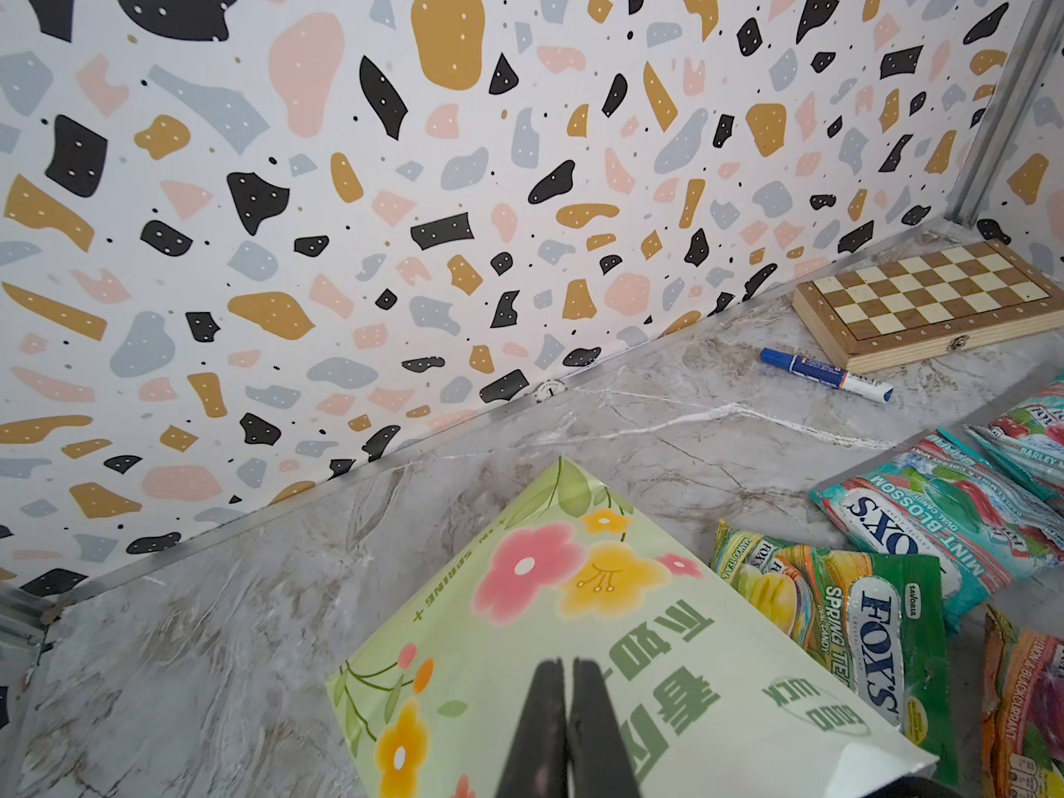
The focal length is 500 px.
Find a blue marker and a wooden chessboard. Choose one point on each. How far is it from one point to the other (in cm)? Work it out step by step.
Blue marker: at (798, 364), depth ≈ 52.7 cm
Wooden chessboard: at (926, 305), depth ≈ 53.2 cm
Gap across the image ≈ 15.1 cm
Depth gap = 53.2 − 52.7 = 0.5 cm
Distance = √(gap across the image² + depth gap²) = √(15.1² + 0.5²) = 15.1 cm
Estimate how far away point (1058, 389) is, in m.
0.45
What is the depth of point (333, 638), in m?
0.43
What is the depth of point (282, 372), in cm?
46.2
